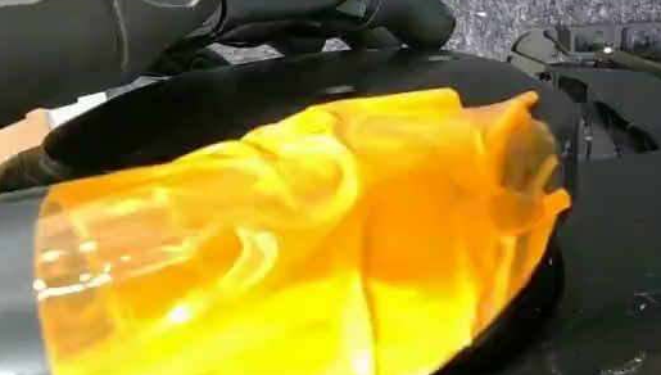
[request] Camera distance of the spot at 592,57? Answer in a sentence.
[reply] The depth at the spot at 592,57 is 387 mm.
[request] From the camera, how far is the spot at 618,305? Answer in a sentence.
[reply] Measured from the camera, the spot at 618,305 is 92 mm away.
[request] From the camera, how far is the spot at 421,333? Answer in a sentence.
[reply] The camera's distance to the spot at 421,333 comes out to 68 mm.
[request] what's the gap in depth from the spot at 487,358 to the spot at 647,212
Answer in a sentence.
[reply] The extra depth of the spot at 647,212 over the spot at 487,358 is 45 mm.
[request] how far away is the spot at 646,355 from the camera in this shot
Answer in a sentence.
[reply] The camera is separated from the spot at 646,355 by 89 mm.
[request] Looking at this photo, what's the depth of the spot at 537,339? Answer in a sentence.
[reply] The distance from the camera to the spot at 537,339 is 85 mm.
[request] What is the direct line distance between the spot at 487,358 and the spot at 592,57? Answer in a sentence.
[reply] The Euclidean distance from the spot at 487,358 to the spot at 592,57 measures 362 mm.
